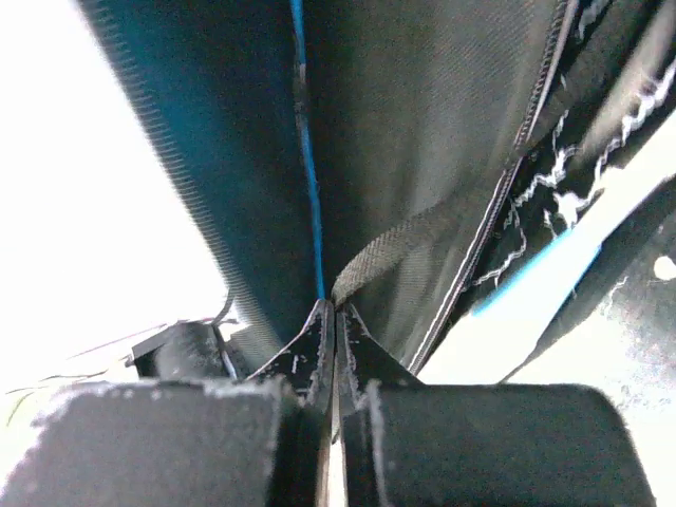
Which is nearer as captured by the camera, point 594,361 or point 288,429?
point 288,429

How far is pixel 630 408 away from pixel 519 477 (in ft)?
0.433

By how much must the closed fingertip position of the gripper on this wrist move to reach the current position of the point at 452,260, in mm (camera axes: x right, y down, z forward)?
(48, -18, 24)

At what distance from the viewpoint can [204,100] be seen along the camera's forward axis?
0.388 ft

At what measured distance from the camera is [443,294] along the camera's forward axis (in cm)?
18.5

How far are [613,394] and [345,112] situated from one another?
138 mm

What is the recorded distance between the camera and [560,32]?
0.111 metres

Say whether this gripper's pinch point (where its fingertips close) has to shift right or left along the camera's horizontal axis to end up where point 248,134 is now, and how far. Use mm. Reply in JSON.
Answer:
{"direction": "left", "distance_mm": 29}

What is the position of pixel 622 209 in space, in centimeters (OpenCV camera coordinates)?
(7.8, -1.3, 11.4)

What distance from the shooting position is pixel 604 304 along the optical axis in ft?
0.418

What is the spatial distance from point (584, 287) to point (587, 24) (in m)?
0.076

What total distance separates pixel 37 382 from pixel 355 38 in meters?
0.743

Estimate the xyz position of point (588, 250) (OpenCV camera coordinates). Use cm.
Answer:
(7.6, -0.2, 12.7)

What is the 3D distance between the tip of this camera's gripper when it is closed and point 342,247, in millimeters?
43

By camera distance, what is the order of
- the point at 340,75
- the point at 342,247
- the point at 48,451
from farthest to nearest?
the point at 342,247, the point at 340,75, the point at 48,451

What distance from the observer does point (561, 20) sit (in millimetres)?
110

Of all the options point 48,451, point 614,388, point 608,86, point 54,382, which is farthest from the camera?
point 54,382

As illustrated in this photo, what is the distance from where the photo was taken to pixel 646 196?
108 millimetres

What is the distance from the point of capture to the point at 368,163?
0.172 meters

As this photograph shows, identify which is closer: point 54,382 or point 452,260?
point 452,260

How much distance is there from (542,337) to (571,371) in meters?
0.015

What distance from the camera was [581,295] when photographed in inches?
5.25

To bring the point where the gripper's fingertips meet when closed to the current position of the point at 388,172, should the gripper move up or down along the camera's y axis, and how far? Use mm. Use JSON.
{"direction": "up", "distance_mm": 54}

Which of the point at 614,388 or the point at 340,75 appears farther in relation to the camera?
the point at 340,75

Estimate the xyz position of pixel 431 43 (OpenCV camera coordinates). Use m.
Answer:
(0.030, -0.071, 0.136)

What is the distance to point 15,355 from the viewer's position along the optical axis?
650 mm

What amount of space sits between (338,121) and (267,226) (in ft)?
0.172
